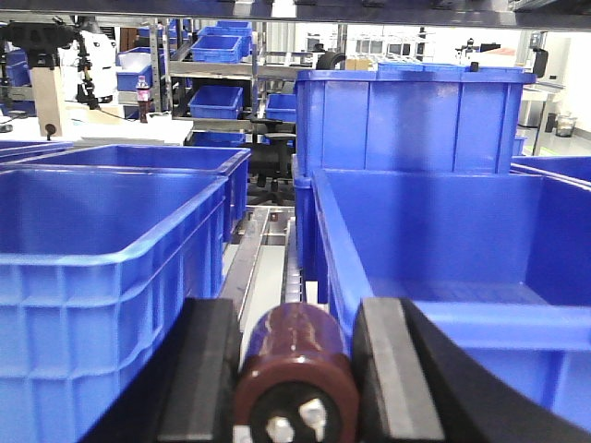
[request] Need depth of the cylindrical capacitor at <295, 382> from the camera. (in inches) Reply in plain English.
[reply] In camera coordinates, the cylindrical capacitor at <295, 382> has a depth of 3.7 in.
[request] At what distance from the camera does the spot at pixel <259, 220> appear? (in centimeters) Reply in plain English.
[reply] The distance from the camera to the spot at pixel <259, 220> is 102.6 cm.
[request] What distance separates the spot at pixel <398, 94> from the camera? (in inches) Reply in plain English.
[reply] Looking through the camera, the spot at pixel <398, 94> is about 26.4 in away.
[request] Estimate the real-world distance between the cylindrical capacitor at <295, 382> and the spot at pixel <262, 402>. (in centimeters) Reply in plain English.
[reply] A string stretched from the cylindrical capacitor at <295, 382> to the spot at pixel <262, 402> would measure 0.8 cm.
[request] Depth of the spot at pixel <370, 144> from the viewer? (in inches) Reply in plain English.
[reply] The spot at pixel <370, 144> lies at roughly 27.1 in from the camera.
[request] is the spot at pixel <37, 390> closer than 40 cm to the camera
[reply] Yes
